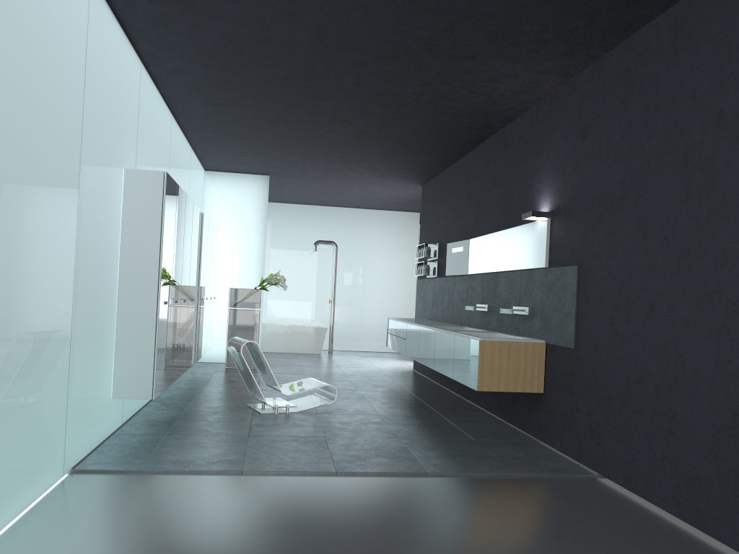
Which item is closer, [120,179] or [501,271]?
[120,179]

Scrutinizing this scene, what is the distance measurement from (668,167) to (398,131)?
4.71 meters

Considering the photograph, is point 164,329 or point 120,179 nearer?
point 120,179

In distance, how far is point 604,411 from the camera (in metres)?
5.56

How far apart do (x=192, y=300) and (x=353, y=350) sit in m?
8.53

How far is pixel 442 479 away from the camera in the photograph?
5285 millimetres

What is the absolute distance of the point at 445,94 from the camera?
7.25 meters

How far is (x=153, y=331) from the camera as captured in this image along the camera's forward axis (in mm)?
6188

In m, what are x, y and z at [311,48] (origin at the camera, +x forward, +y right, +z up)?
(6.09, -0.55, 2.31)

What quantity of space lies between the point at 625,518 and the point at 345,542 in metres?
2.08

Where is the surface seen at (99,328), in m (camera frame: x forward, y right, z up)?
(5.57, -2.35, -0.33)

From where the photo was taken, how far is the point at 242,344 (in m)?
7.50

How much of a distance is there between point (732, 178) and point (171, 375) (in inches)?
225

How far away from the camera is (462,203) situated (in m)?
10.2

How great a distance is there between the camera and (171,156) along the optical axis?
28.7 ft

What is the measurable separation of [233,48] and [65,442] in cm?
387

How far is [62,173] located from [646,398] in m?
4.61

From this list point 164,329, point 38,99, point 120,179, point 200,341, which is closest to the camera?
point 38,99

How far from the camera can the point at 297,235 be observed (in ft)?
54.6

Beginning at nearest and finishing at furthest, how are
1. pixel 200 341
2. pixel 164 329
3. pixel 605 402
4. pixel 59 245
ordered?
pixel 59 245 < pixel 605 402 < pixel 164 329 < pixel 200 341

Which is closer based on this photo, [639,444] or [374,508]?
[374,508]

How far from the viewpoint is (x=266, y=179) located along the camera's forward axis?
41.8 feet

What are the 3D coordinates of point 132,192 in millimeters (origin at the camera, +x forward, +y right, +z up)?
(6164, -2284, 944)
